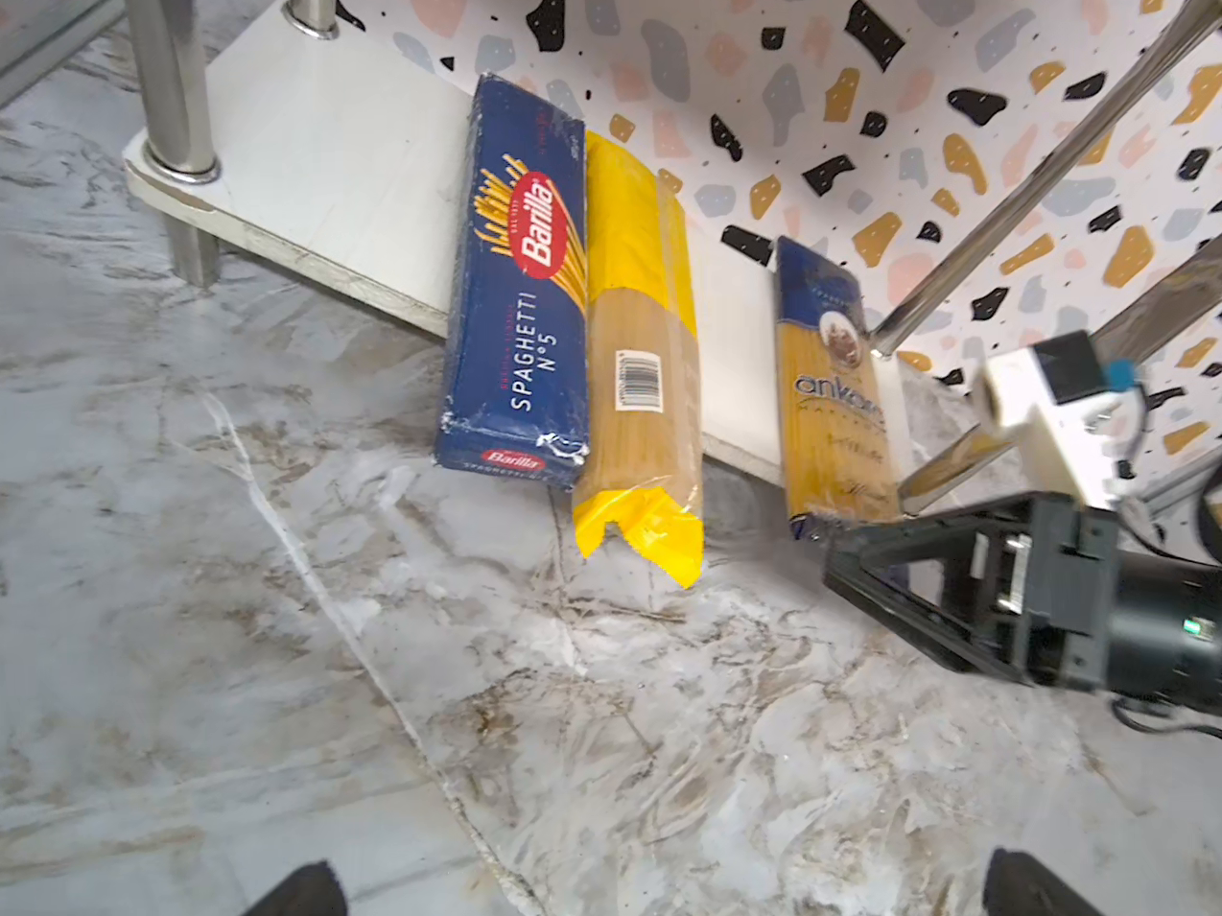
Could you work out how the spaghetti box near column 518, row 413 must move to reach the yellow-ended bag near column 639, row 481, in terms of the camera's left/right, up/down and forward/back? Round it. right by 5 centimetres, down by 3 centimetres and forward by 2 centimetres
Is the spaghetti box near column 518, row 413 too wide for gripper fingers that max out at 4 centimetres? yes
